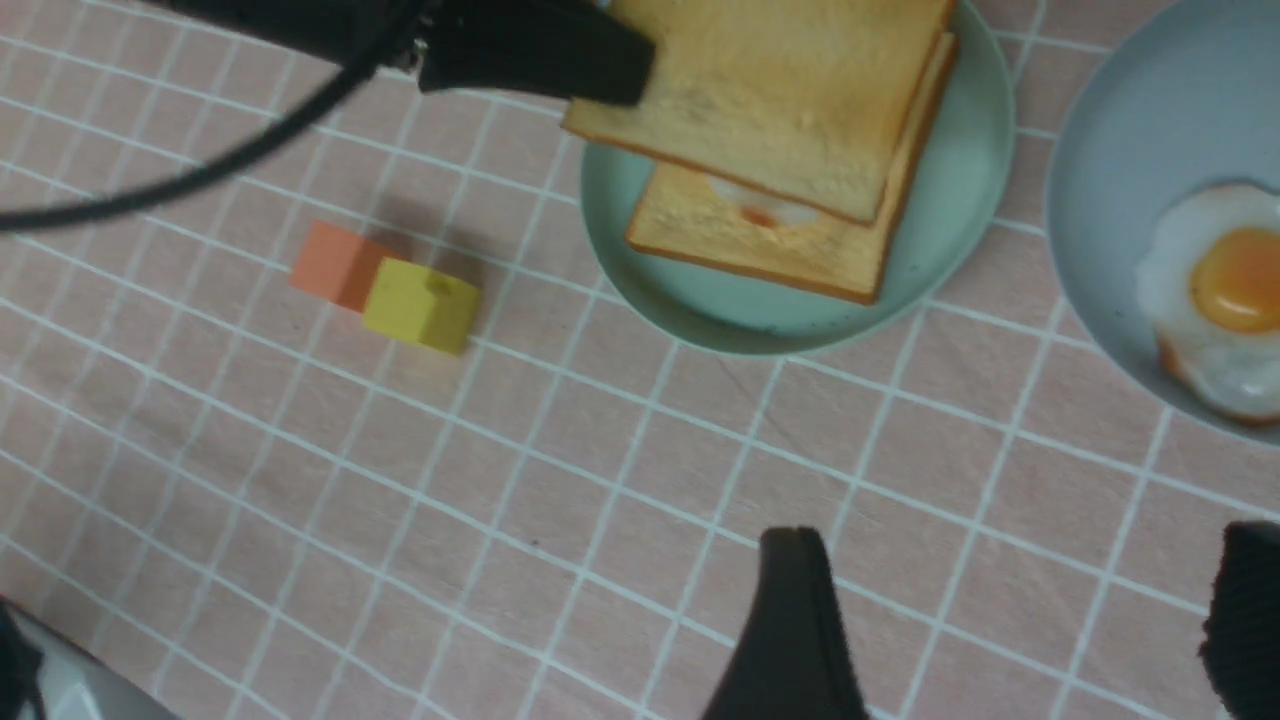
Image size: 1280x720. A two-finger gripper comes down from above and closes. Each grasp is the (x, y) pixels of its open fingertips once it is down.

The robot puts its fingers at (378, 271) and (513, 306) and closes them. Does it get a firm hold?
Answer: No

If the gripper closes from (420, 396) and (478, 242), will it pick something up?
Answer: Yes

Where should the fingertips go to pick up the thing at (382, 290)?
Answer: [[385, 384], [488, 243]]

